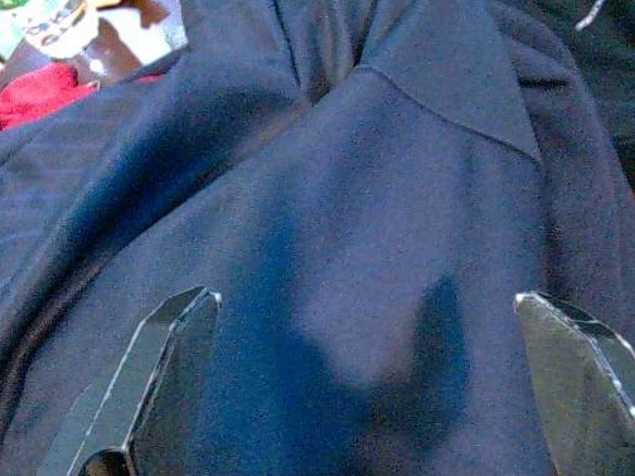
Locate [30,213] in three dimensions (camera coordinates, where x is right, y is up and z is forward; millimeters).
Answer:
(-108, 9, 192)

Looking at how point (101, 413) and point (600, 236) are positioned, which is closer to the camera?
point (101, 413)

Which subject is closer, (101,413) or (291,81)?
(101,413)

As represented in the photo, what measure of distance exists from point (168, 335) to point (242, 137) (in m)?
0.124

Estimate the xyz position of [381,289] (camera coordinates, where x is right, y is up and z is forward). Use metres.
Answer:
(0.020, -0.016, 0.164)

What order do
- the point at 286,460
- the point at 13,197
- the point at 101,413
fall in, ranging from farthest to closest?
the point at 13,197
the point at 286,460
the point at 101,413

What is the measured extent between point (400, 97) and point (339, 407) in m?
0.109

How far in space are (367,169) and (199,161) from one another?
0.062 metres

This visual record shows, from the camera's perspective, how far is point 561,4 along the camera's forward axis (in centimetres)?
28.2

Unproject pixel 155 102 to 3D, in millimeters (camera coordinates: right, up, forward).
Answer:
(-57, 47, 176)

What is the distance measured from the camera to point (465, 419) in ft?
0.497

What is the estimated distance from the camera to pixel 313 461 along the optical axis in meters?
0.145

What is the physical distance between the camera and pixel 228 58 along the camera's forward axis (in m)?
0.196

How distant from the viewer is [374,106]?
18.0 centimetres

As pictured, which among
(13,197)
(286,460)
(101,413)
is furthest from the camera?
(13,197)

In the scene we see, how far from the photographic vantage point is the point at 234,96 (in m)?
0.190

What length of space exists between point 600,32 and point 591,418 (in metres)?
0.266

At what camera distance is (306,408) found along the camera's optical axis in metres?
0.149

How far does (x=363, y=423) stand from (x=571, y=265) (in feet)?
0.315

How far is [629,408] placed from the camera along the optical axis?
2.85 inches

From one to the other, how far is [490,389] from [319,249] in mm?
68

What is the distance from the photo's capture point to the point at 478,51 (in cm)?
19.0
